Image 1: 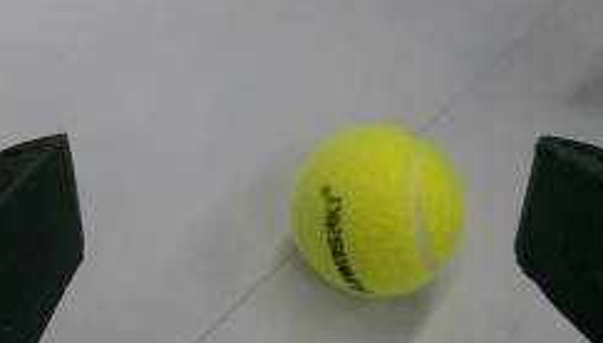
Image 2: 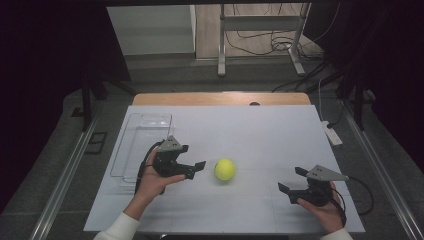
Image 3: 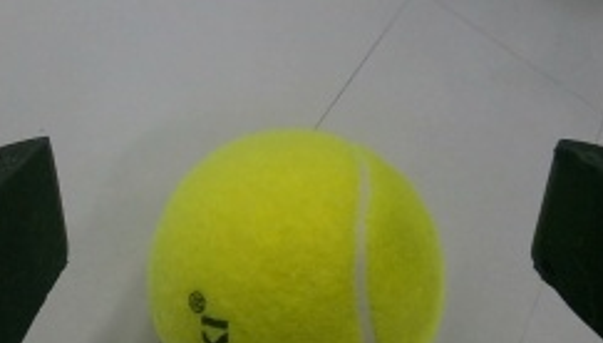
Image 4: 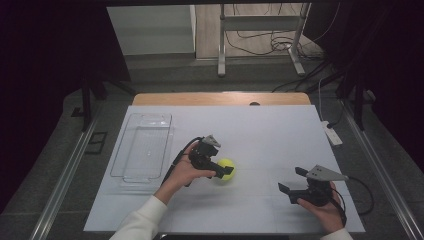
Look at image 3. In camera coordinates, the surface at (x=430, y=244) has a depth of 4 inches.
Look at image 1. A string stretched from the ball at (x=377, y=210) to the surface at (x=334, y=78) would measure 6 inches.
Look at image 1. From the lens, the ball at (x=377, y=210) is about 7 inches away.
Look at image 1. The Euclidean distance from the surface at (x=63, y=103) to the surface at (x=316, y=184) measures 6 inches.
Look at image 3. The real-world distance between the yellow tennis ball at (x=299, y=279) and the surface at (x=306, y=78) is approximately 4 inches.
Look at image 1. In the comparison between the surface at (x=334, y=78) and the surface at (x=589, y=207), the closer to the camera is the surface at (x=589, y=207).
